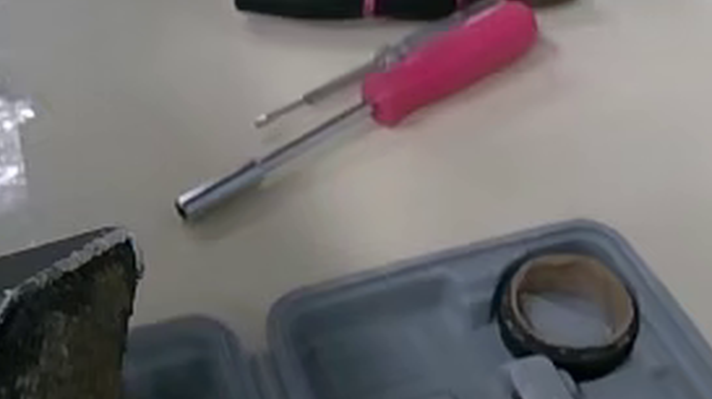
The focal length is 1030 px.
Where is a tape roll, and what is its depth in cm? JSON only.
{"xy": [569, 309], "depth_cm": 31.7}
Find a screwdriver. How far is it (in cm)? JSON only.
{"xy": [499, 35], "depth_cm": 41.0}
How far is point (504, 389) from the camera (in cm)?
29.4
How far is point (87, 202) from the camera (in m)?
0.364
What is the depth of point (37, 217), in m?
0.358
